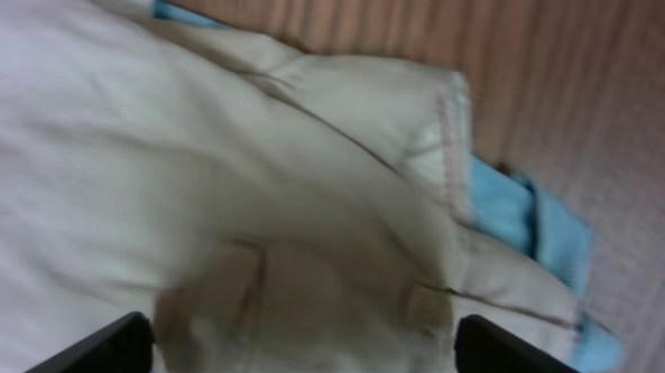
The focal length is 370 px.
- In the gripper frame, what is the left/right and up/down move toward the fabric at column 167, row 197 (centimeters)?
- Left 4.1 cm and up 2.6 cm.
- How much does the wrist need to advance for the fingertips to be even with the fabric at column 167, row 197 (centimeters)?
- Roughly 2.8 cm.
